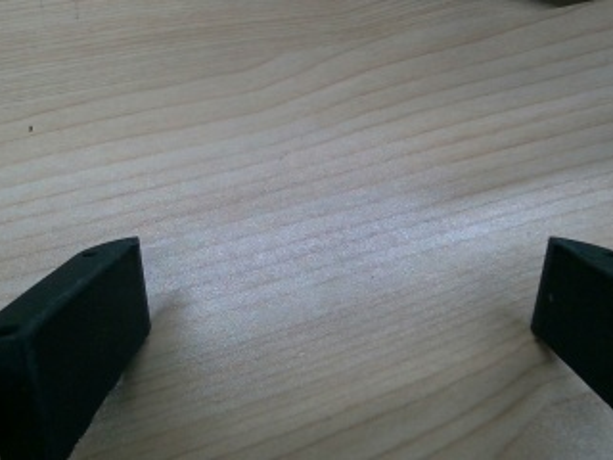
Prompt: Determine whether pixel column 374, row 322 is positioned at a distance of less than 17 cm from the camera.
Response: Yes.

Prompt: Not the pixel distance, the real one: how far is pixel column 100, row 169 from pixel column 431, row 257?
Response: About 6.3 cm, straight-line.

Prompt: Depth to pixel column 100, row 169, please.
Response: The camera is 7.7 cm from pixel column 100, row 169.

